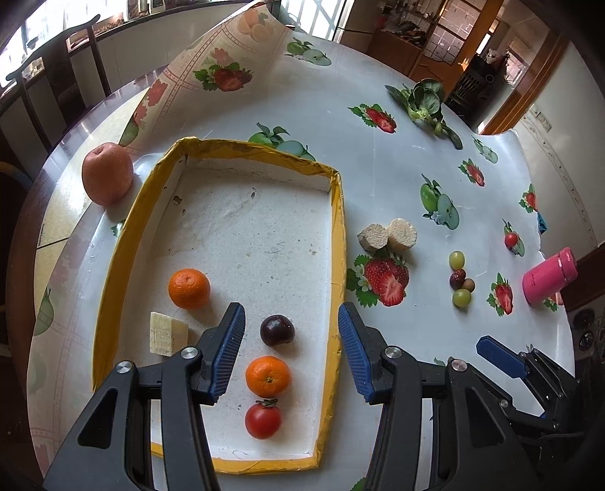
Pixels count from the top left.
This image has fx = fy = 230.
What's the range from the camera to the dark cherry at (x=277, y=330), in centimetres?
approximately 17.8 centimetres
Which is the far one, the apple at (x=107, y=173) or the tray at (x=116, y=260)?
the apple
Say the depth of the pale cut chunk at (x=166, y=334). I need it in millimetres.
approximately 151 millimetres
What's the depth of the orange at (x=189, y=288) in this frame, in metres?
approximately 0.169 metres
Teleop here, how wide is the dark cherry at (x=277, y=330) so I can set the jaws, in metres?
approximately 0.028 metres
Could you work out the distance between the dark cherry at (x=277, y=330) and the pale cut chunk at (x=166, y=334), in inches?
approximately 3.5 inches
